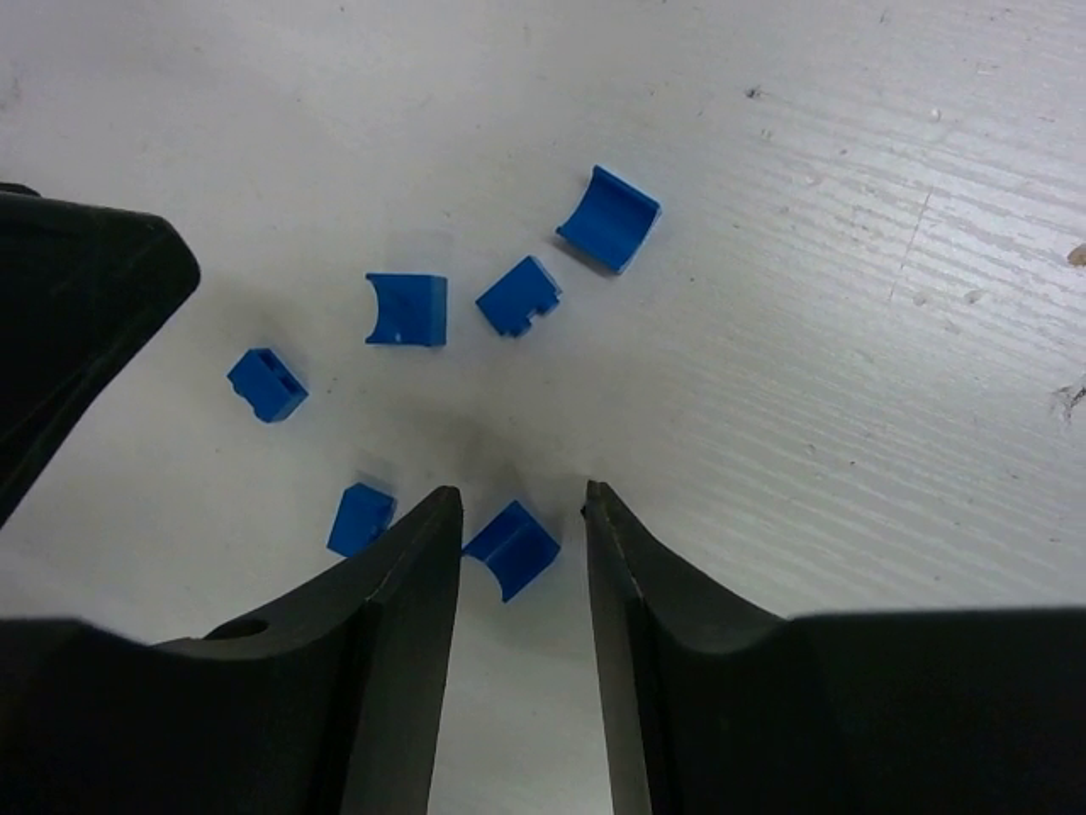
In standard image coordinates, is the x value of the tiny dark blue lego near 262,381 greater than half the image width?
No.
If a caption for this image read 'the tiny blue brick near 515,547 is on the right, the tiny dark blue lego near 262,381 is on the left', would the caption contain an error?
No.
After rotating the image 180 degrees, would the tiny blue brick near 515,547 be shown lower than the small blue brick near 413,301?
No.
